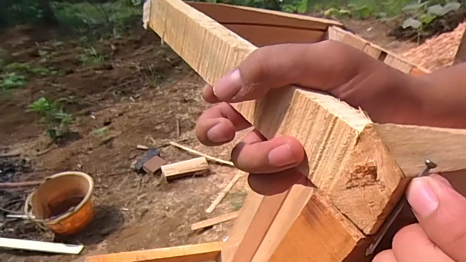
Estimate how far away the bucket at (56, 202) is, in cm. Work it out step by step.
Endpoints: (24, 204), (93, 204)
Real size: about 27.3 cm
Size in pixels = 93 - 24 = 69 px
Focal length: about 330 px
Distance from the camera = focal length * real size / size in pixels = 330 * 27.3 / 69 = 130.6 cm
